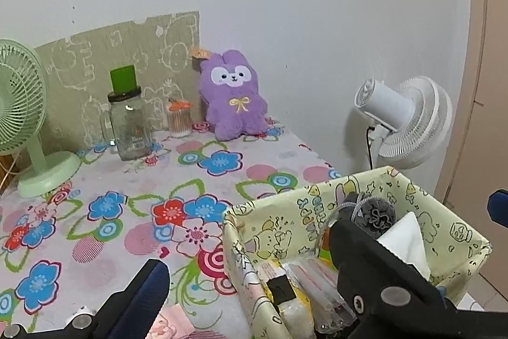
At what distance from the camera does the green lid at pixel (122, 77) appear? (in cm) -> roughly 46.6 cm
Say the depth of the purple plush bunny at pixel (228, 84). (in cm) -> roughly 59.0 cm
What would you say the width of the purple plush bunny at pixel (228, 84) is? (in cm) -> roughly 12.1 cm
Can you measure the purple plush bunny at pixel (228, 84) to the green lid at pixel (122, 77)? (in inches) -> roughly 9.0 in
